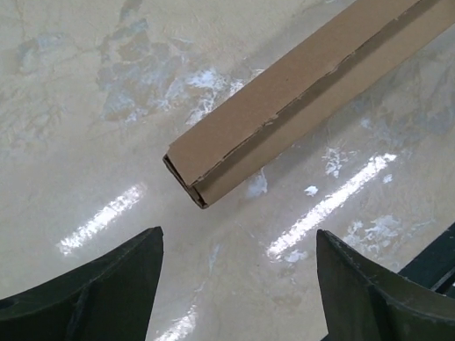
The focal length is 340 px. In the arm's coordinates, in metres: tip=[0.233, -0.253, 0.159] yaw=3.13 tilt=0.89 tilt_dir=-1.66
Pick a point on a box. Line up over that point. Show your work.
Box: at (420, 0)
Spot straight below the gripper: (229, 215)
Offset right in the image ≈ 0.084 m
Offset up in the image ≈ 0.108 m
Image right, in the arm's axes = (cos(yaw), sin(yaw)) = (cos(3.13), sin(3.13)) = (-1.000, 0.012)
Image up, in the arm's axes = (-sin(yaw), cos(yaw)) = (-0.012, -1.000)
Move = offset right × image right + offset up × image up = 0.084 × (-1.000, 0.012) + 0.108 × (-0.012, -1.000) = (-0.085, -0.107) m
Target = tip + move = (0.233, -0.253) + (-0.085, -0.107) = (0.148, -0.360) m
Length of the move = √((-0.085)² + (-0.107)²) = 0.137 m
Lined up to begin with (within 0.02 m)? 0.137 ≥ 0.02, so no
